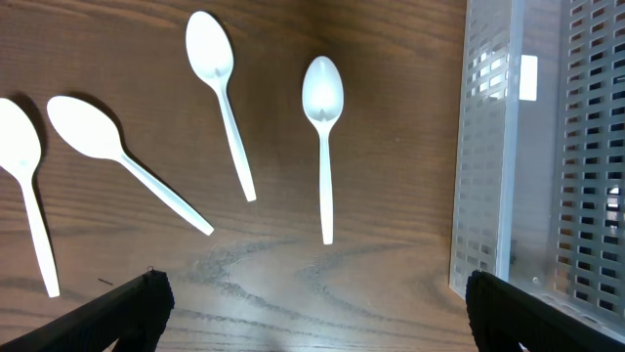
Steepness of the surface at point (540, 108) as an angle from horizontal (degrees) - 0 deg
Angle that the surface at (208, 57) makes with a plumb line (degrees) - 84 deg
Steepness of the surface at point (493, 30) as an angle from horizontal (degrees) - 80 deg
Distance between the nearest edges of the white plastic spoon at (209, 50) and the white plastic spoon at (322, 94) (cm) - 5.7cm
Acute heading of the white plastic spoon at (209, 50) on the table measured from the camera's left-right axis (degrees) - 81 deg
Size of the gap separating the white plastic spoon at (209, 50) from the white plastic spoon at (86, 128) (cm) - 4.1cm
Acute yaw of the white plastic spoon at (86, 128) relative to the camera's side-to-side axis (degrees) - 47 deg
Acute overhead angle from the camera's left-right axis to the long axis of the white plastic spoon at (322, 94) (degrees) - 89 deg
